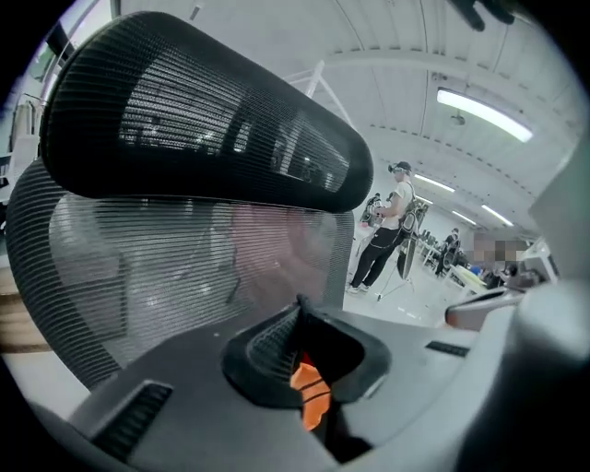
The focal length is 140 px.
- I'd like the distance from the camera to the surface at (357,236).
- 127.7 cm
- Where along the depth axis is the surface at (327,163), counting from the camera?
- 18.7 cm
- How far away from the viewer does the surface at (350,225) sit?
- 33.3 cm
